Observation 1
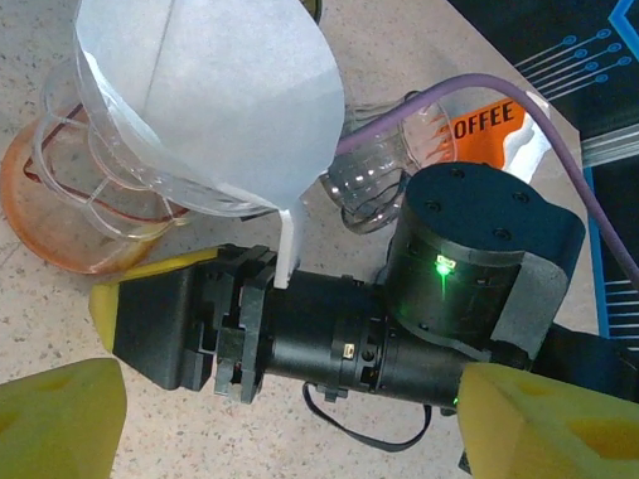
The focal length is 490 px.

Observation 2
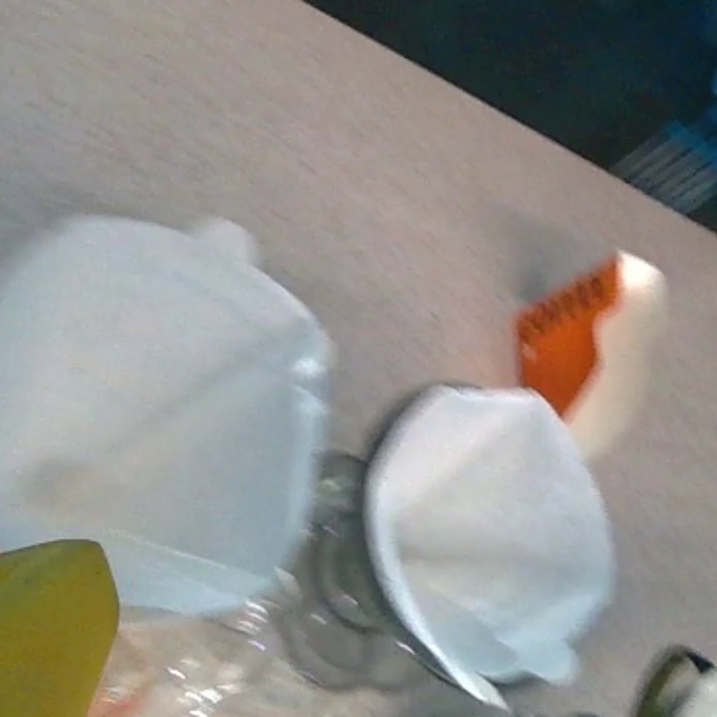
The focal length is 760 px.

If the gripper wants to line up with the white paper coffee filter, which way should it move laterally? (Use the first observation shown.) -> left
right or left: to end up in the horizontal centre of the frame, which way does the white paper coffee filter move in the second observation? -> left
